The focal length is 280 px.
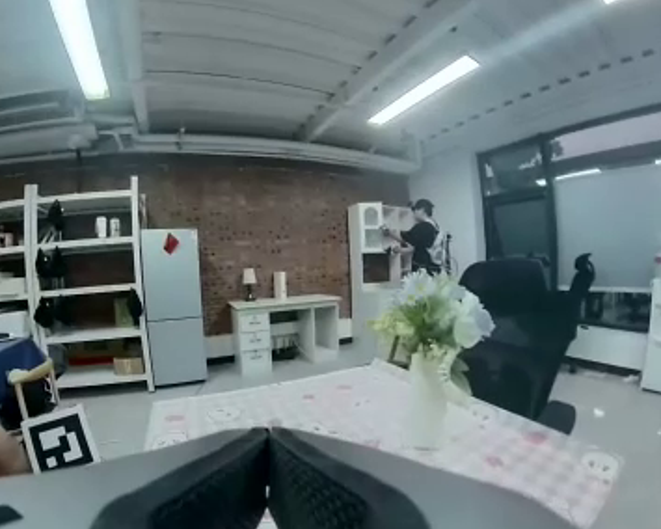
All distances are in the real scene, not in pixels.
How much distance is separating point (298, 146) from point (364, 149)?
1.431 m

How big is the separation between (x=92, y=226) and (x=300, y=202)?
2.532 meters

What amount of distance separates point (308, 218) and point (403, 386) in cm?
314.9

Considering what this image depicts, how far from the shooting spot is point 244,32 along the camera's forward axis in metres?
1.799

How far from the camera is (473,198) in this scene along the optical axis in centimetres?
369.9

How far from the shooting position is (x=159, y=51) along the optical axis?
1728mm

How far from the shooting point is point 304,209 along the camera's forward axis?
12.101ft

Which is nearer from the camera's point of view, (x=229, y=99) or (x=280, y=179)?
(x=229, y=99)

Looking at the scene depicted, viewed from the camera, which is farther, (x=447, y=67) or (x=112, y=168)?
(x=112, y=168)

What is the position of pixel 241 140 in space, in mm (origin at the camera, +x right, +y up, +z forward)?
(-928, 1377, 2875)

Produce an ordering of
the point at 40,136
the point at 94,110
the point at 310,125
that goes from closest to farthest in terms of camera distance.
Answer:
the point at 40,136 → the point at 94,110 → the point at 310,125

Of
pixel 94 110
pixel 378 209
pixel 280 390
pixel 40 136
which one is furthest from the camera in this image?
pixel 378 209

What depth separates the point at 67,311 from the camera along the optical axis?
70.73 inches

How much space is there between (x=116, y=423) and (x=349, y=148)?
4.410m

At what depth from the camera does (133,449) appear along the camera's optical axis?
1.277 meters

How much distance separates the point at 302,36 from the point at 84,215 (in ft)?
9.022

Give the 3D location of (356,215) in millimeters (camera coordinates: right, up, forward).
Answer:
(355, 659, 3825)

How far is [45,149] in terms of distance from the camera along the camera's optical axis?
6.541ft

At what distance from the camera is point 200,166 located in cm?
302.6

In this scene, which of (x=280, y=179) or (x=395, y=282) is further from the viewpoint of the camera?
(x=395, y=282)

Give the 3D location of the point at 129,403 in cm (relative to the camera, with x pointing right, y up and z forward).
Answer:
(-168.2, -118.3, 183.1)

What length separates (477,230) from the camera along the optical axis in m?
3.693

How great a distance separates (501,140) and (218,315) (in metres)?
4.093
